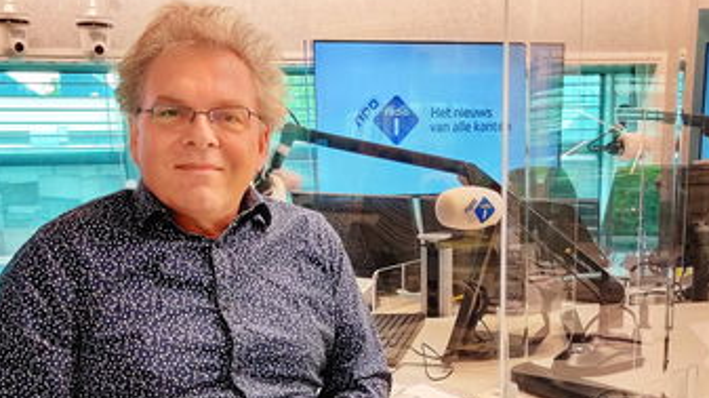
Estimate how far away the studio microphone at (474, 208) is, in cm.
175.0
